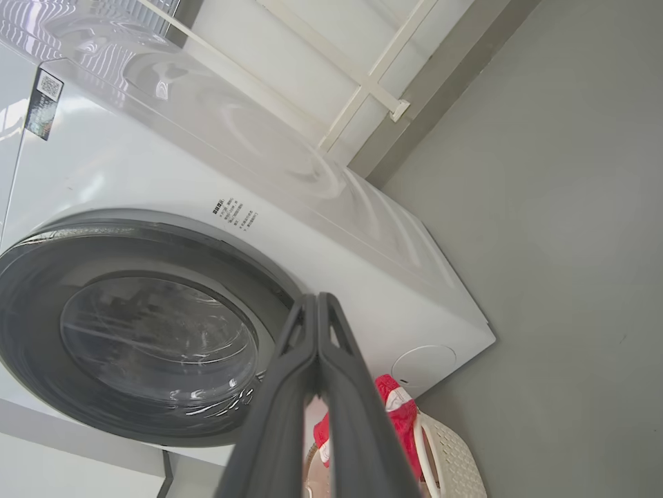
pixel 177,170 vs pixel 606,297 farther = pixel 606,297
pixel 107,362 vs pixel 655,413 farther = pixel 107,362
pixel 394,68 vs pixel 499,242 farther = pixel 394,68
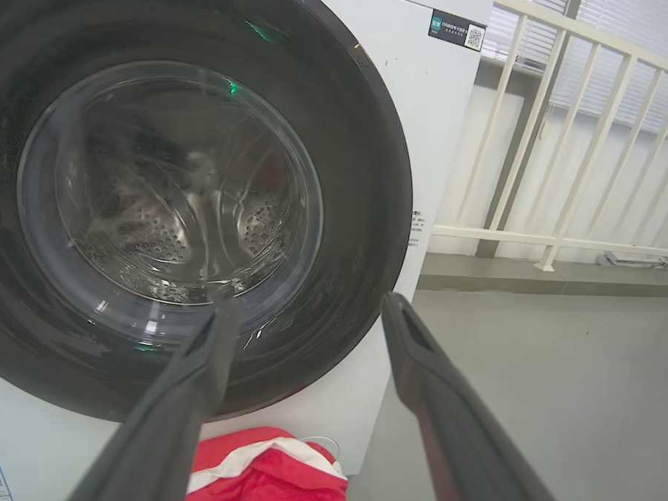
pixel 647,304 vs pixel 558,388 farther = pixel 647,304
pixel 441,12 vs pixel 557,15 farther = pixel 557,15
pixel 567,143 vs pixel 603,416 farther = pixel 567,143
